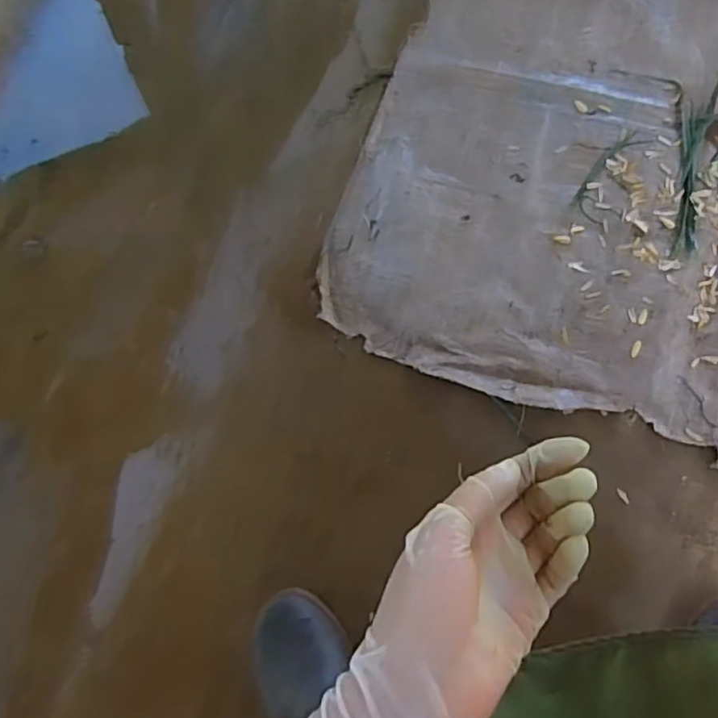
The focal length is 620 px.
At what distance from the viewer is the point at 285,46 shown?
1.117m

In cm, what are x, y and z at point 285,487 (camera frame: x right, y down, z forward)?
(-7.2, 14.1, 79.1)

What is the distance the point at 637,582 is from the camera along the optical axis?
25.97 inches

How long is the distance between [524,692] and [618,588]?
0.324 meters

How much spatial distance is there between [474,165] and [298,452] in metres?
0.446

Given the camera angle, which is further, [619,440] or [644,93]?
[644,93]

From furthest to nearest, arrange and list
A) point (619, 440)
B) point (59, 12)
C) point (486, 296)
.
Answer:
point (59, 12)
point (486, 296)
point (619, 440)

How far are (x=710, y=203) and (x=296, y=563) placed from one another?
0.681 m

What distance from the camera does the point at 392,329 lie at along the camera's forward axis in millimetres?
792

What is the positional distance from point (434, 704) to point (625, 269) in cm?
62.5

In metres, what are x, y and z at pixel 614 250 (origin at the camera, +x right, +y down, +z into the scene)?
(0.337, -0.143, 0.755)

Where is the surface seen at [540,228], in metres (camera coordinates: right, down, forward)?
(0.247, -0.177, 0.788)

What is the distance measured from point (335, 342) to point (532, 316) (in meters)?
0.248

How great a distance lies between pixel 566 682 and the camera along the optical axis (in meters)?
0.401

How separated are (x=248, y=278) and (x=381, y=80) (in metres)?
0.358

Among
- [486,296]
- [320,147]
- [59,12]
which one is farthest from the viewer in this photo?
[59,12]

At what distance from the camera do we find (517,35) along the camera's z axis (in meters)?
0.878

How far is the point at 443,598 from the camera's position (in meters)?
0.272

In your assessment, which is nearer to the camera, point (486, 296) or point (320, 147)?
point (486, 296)

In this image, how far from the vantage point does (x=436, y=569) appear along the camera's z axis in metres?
0.276

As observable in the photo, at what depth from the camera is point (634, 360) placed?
0.712 m

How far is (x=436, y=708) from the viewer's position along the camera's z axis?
10.24 inches

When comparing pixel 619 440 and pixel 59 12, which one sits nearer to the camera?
pixel 619 440
